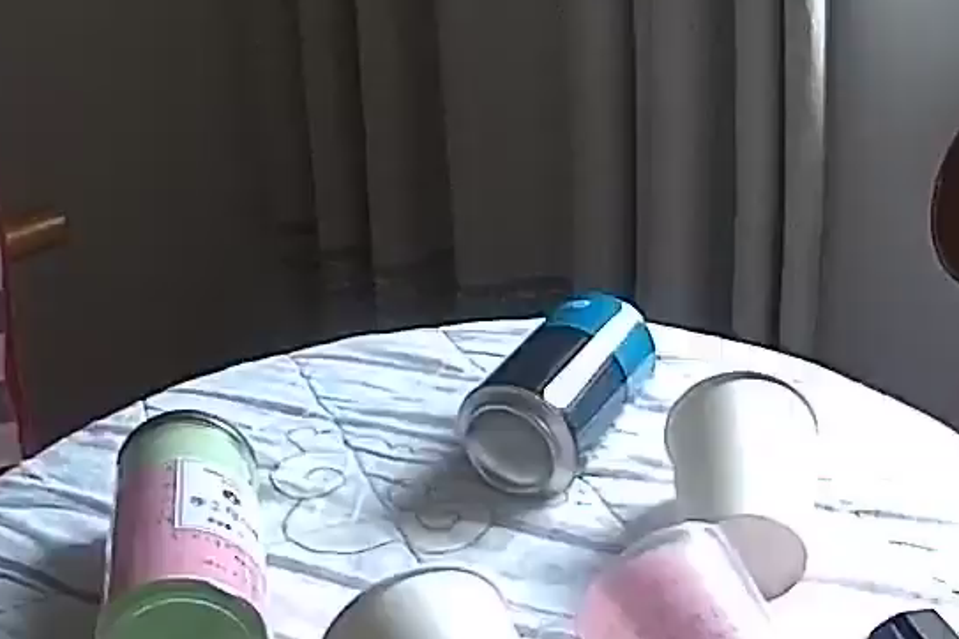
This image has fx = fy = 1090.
- After a horizontal flip of this frame, like a selfie preview, where would the pink-and-green cup appear: left or right?
Options: right | left
- right
- Suppose the image is mirrored across its horizontal midline. Is the pink-and-green cup then right or left of centre?
Options: left | right
- left
